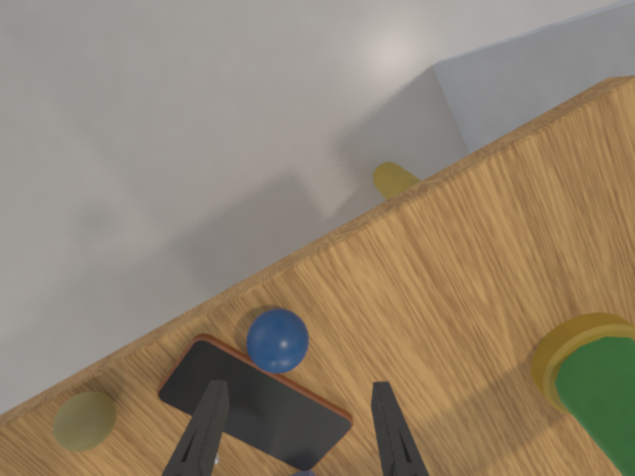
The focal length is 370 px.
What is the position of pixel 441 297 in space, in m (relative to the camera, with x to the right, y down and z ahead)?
(0.096, 0.046, 0.286)

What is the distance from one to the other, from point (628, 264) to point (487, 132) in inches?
25.96

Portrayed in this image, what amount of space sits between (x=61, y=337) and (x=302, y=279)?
1.307 m

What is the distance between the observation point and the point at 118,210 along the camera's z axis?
108.6 centimetres

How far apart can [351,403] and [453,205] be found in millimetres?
188

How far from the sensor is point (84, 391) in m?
0.308

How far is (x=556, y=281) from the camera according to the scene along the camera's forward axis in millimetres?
283

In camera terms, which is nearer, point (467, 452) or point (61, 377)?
point (467, 452)

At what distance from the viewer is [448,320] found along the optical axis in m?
0.293

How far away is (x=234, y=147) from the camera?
40.59 inches

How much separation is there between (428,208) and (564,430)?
256 millimetres

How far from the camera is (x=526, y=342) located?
302mm

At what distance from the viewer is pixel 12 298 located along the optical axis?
3.859ft

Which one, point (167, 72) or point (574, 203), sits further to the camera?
point (167, 72)

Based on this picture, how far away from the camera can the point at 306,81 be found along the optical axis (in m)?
0.978

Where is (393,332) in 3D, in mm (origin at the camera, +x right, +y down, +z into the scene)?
(61, 76, 296)

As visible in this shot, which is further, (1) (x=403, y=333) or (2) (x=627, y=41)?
(2) (x=627, y=41)

